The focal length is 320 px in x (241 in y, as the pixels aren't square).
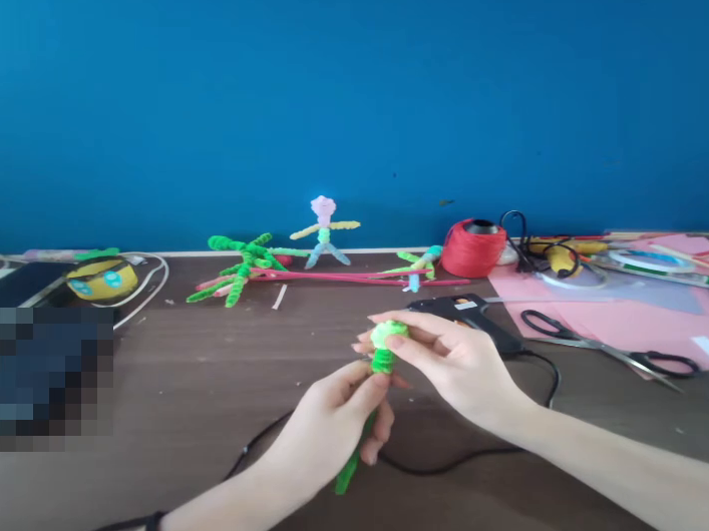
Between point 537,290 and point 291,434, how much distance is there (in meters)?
0.36

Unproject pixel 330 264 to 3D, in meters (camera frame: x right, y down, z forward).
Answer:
(-0.035, -0.002, 0.469)

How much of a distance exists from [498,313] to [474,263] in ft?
0.29

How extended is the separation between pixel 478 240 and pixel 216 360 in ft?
1.12

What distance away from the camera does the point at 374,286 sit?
421 mm

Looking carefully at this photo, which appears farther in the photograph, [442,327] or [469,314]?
[469,314]

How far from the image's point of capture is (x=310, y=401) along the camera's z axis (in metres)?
0.23

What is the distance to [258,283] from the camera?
16.47 inches

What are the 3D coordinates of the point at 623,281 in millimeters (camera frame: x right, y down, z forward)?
(354, 27, 442)

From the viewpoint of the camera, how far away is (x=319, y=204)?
1.339 ft

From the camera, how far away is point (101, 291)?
35.5 centimetres

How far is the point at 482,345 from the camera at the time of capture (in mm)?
231

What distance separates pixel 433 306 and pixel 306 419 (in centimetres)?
20.7

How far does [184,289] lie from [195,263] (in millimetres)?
71

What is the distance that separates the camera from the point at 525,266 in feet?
1.49

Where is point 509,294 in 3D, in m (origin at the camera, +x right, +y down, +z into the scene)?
(0.195, 0.049, 0.417)

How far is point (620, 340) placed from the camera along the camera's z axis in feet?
1.15

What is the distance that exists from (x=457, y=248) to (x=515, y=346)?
0.558ft

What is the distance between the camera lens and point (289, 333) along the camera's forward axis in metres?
0.35
